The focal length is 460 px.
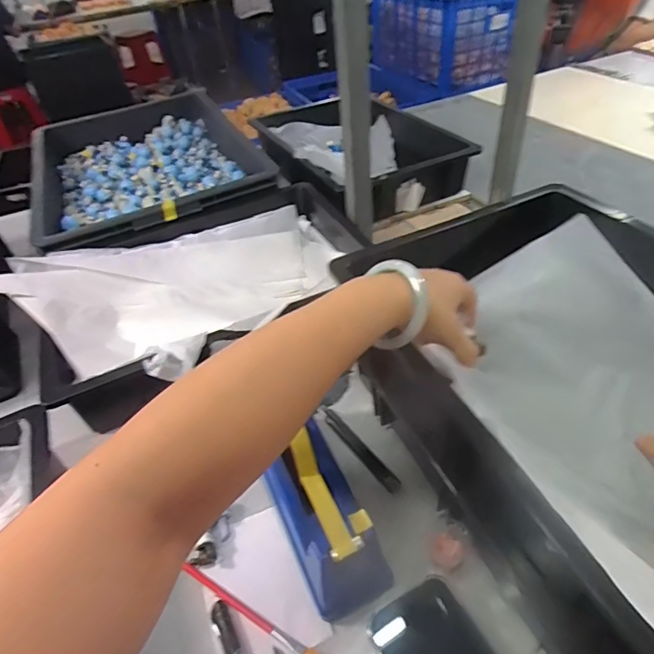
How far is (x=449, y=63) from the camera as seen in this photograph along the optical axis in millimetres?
2163

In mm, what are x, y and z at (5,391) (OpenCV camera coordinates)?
(-420, 84, 599)

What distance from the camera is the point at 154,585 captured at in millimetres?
200

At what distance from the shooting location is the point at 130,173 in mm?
939

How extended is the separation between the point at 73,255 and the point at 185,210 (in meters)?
0.18

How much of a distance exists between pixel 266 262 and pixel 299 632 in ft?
1.62

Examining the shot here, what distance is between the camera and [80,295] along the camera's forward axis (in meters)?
0.62

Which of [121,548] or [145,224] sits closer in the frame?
[121,548]

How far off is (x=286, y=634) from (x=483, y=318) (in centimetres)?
34.4

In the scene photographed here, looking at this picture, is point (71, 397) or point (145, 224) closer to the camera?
point (71, 397)

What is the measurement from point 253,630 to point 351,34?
2.036 ft

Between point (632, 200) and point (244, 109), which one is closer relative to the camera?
point (632, 200)

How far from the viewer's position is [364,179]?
648 millimetres

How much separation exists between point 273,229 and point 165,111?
1.920ft

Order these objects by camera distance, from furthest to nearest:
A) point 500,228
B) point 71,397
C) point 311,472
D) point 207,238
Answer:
1. point 207,238
2. point 500,228
3. point 71,397
4. point 311,472

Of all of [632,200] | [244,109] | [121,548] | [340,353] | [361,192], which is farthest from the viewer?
[244,109]

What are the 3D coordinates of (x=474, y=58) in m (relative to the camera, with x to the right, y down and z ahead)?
(0.704, -1.286, 2.193)

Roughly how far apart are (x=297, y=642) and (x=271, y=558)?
0.251 feet

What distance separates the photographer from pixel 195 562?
0.43 metres

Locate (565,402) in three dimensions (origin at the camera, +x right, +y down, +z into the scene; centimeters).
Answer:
(21.8, 6.9, 41.7)

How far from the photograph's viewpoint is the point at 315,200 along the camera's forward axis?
0.79 metres

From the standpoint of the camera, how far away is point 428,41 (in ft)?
7.23

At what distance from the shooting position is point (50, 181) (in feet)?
3.00
